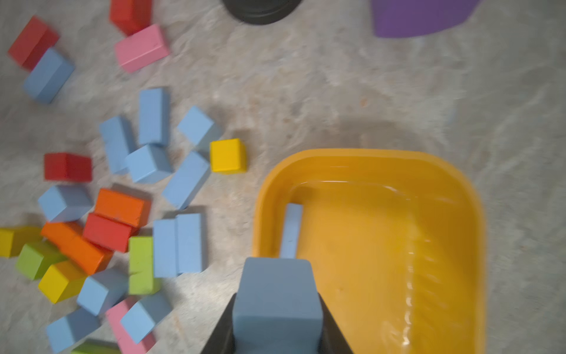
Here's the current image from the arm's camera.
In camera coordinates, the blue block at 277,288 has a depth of 74 millimeters.
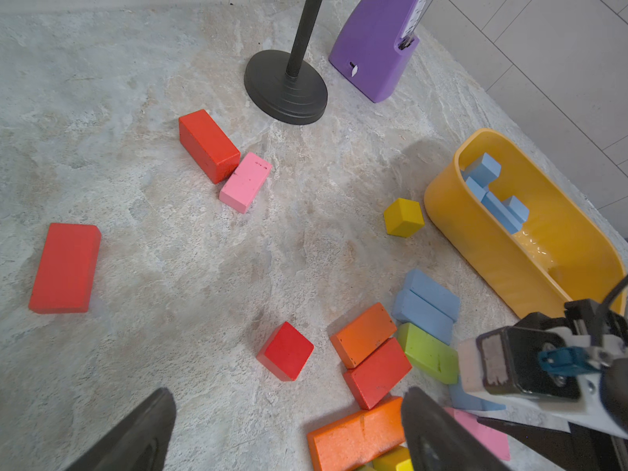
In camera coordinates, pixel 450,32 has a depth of 585 millimeters.
